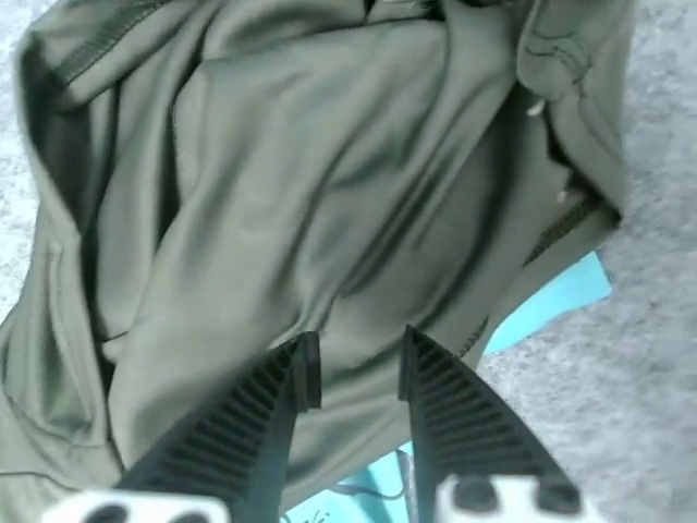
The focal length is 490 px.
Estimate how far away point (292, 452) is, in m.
0.158
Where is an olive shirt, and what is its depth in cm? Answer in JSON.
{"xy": [272, 185], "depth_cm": 12.8}
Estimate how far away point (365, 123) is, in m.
0.134
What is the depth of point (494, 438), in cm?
8.9
